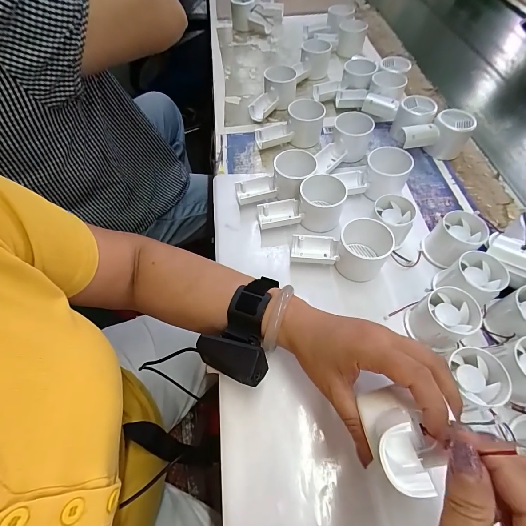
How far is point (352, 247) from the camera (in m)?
0.337
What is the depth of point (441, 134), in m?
0.446
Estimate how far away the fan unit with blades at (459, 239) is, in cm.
36.9
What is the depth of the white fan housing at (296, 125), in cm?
49.3
